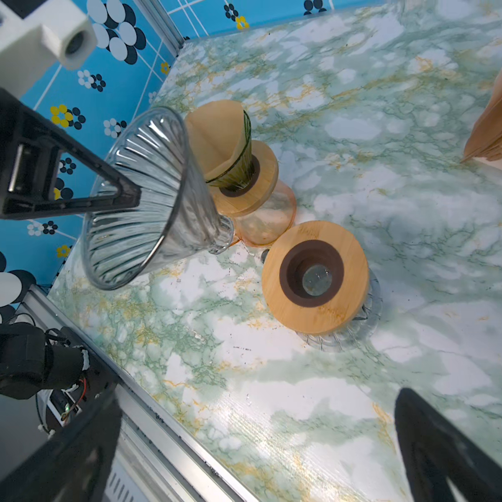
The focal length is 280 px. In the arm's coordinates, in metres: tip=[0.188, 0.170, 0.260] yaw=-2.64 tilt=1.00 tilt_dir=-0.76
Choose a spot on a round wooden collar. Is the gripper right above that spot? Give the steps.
Round wooden collar: pixel (315, 243)
Going straight down, the gripper lands at: (355, 397)
Offset right in the picture ≈ -0.002 m
Offset up in the picture ≈ 0.122 m
Picture right, in the arm's axes = (cos(yaw), sin(yaw)) = (cos(-2.64), sin(-2.64)) = (-0.877, -0.481)
Picture up, in the arm's axes = (-sin(yaw), cos(yaw)) = (0.481, -0.877)
Move = offset right × picture right + offset up × picture up = -0.002 × (-0.877, -0.481) + 0.122 × (0.481, -0.877) = (0.060, -0.106) m
New position = tip + move = (0.188, 0.170) + (0.060, -0.106) = (0.248, 0.064) m
Length of the move = √(0.060² + (-0.106)²) = 0.122 m
Lined up (within 0.02 m)? 0.122 ≥ 0.02, so no
